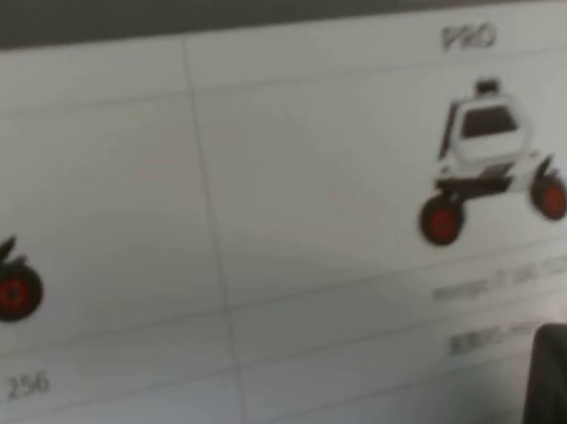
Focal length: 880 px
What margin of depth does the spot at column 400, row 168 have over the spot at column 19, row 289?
0.022 m
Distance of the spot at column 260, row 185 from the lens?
0.127 m
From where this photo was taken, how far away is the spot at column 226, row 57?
0.126 m
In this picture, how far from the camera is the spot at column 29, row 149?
0.115 m
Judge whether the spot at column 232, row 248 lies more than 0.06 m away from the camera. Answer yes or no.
yes
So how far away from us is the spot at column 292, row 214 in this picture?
0.129 m
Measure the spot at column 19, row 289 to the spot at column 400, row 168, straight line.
0.059 m
